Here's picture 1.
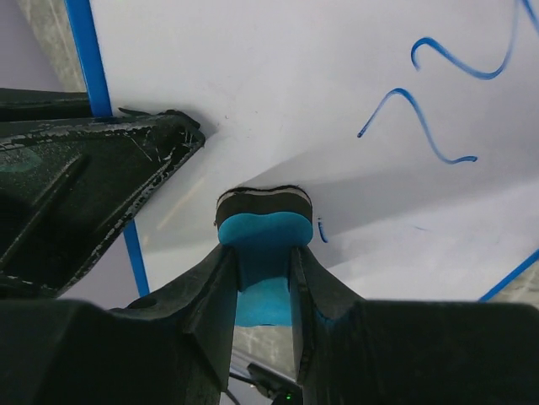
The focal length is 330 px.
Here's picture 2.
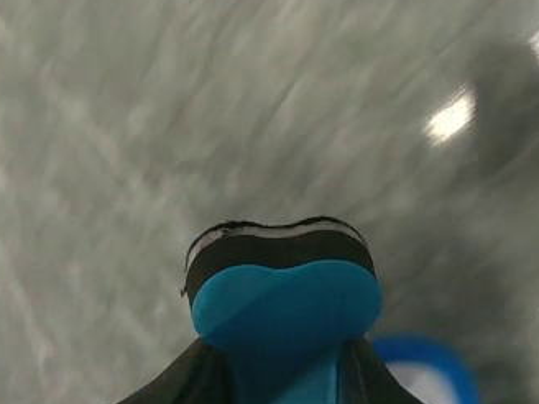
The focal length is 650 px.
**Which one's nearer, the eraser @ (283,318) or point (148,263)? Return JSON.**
{"value": "eraser @ (283,318)"}

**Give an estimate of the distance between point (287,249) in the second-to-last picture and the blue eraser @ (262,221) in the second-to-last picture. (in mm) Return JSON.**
{"value_mm": 18}

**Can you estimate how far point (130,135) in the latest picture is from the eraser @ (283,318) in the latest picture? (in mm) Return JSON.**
{"value_mm": 150}

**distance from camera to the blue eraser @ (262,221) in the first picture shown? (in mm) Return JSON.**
{"value_mm": 121}

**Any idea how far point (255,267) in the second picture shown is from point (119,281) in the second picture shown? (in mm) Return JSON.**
{"value_mm": 219}

